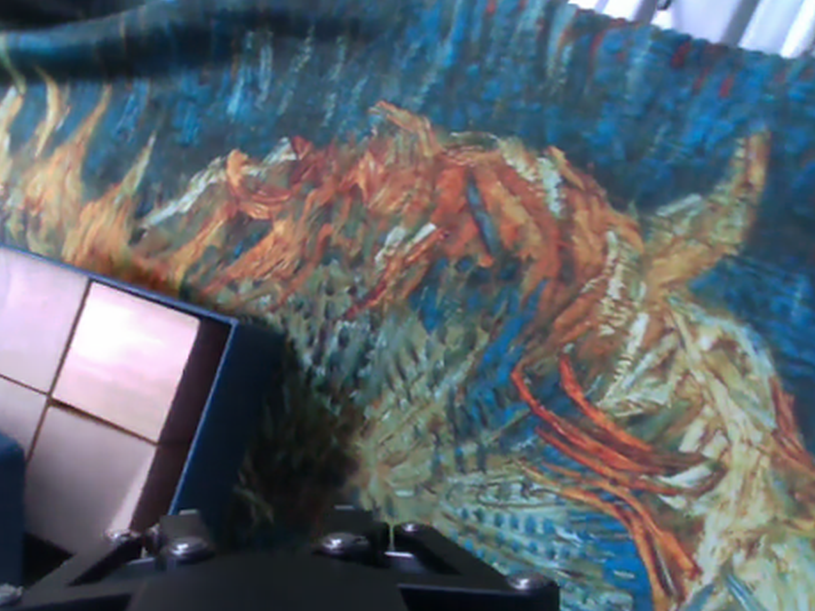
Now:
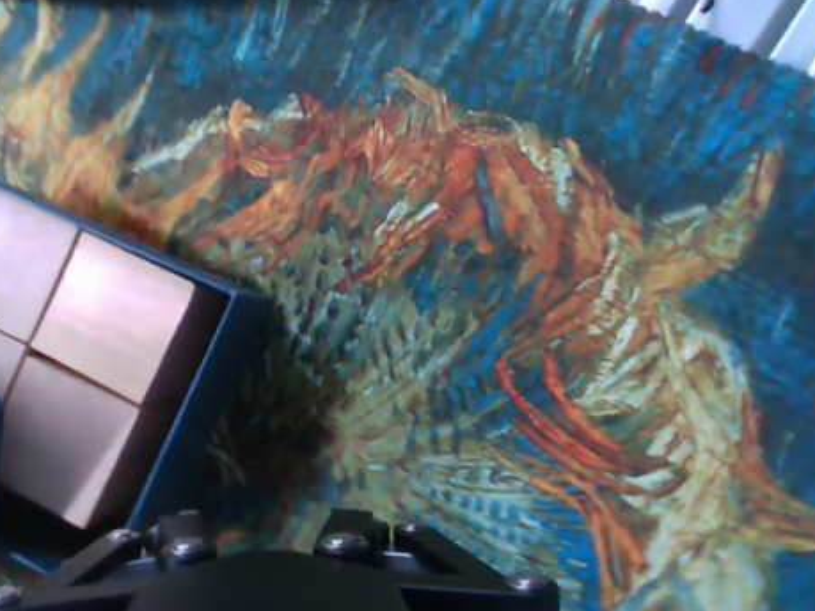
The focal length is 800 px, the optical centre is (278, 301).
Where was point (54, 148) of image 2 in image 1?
[69, 215]
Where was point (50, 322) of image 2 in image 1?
[68, 371]
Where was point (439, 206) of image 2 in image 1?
[435, 227]
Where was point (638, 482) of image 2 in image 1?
[674, 481]
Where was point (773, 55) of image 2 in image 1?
[743, 44]
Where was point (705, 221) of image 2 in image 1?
[701, 209]
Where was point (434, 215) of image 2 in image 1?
[431, 236]
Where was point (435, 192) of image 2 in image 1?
[430, 214]
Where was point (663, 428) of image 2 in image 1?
[692, 423]
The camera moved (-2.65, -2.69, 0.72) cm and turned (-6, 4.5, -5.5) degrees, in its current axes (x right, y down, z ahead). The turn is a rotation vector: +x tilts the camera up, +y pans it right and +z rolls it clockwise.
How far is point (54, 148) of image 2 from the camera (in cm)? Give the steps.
In image 1: (69, 215)
Lens distortion: small
Without the rotation = (69, 215) rotated by (6, -4.5, 5.5) degrees = (10, 102)
Parallax in y = 102 - 148 = -46 px
Pixels from centre = 102 - 301 = -199 px
Depth = (focal length * move down - pixels from centre * move ahead) / parallax = (800 * (-2.69) - (-199) * 0.72) / (-46) = (-2152 - (-143.28)) / (-46) = -2008.72 / (-46) = 43.7 cm
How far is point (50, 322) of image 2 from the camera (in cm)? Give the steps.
In image 1: (68, 371)
Lens distortion: small
Without the rotation = (68, 371) rotated by (6, -4.5, 5.5) degrees = (-2, 264)
Parallax in y = 264 - 322 = -58 px
Pixels from centre = 264 - 301 = -37 px
Depth = (focal length * move down - pixels from centre * move ahead) / parallax = (800 * (-2.69) - (-37) * 0.72) / (-58) = (-2152 - (-26.64)) / (-58) = -2125.36 / (-58) = 36.6 cm
